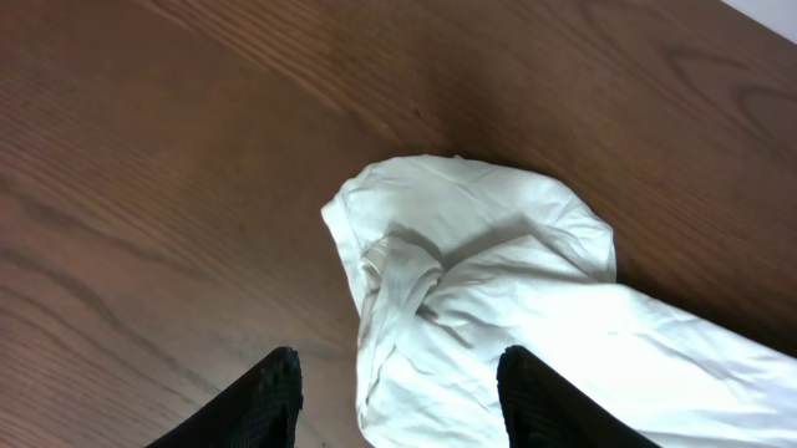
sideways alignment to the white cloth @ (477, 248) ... right 6.4 cm
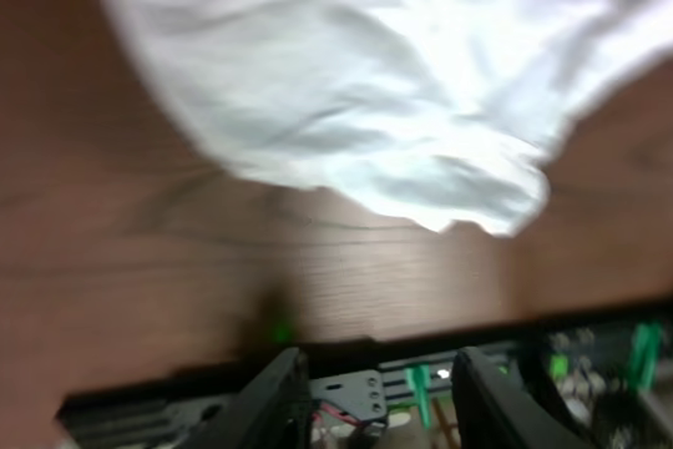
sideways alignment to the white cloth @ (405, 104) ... right 1.7 cm
